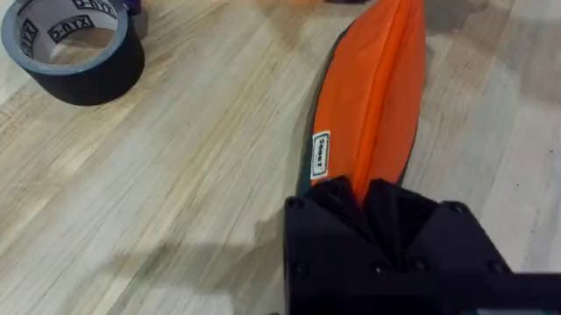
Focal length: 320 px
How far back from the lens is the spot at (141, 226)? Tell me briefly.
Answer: It's 0.255 metres away.
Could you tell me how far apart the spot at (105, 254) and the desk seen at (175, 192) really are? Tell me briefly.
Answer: The distance is about 0.069 metres.
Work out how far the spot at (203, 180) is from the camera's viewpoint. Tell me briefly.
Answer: 0.273 metres from the camera.
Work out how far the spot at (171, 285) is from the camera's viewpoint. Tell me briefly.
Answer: It's roughly 0.244 metres from the lens.
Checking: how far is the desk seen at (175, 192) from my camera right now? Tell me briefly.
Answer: Approximately 0.267 metres.
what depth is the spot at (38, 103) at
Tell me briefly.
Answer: 0.279 metres, roughly.
